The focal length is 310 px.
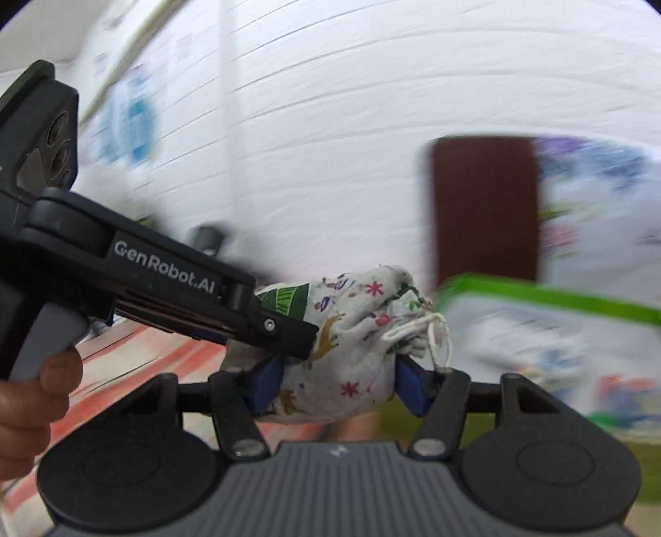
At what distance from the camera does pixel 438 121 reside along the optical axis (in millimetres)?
373

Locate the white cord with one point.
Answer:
(434, 331)

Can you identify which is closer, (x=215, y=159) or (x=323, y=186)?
(x=323, y=186)

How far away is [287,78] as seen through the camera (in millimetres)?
454

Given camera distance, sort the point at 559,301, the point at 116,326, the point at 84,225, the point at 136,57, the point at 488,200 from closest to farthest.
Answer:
1. the point at 84,225
2. the point at 559,301
3. the point at 488,200
4. the point at 116,326
5. the point at 136,57

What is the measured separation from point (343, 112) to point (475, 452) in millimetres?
491

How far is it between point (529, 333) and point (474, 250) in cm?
17.2

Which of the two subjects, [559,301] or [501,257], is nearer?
[559,301]

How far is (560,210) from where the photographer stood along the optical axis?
310 millimetres

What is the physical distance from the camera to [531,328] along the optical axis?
0.276 metres

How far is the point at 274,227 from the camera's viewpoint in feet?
1.880

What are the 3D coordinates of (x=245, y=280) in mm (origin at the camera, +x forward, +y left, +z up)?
(100, 31, 2)

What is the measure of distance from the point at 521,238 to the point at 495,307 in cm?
11.0

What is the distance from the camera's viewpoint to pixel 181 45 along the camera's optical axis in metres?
0.535

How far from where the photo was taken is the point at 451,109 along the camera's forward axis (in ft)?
1.176

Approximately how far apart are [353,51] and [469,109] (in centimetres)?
20.6

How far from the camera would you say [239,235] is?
62.3 centimetres

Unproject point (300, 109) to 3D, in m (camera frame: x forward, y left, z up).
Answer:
(0.465, 0.065, 0.301)
